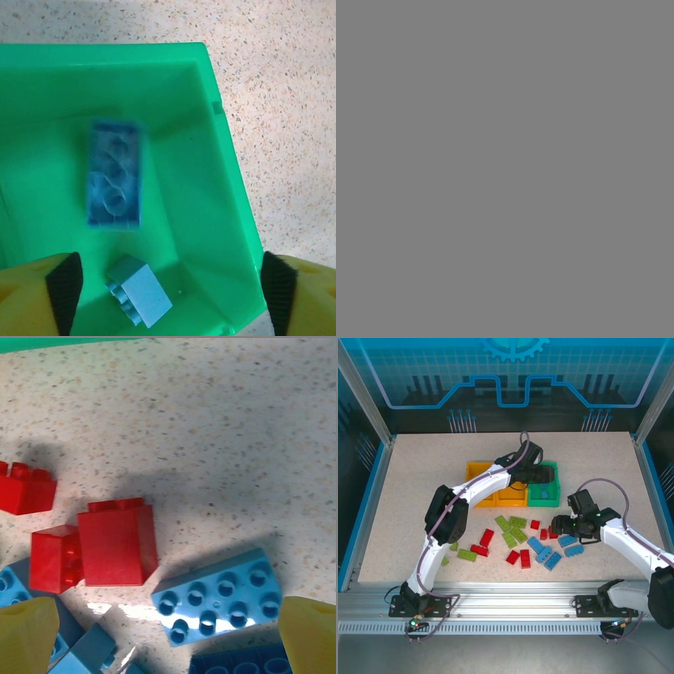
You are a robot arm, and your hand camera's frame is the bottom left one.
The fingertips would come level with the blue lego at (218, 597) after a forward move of thirty-six millimetres.
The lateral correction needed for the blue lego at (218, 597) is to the right.
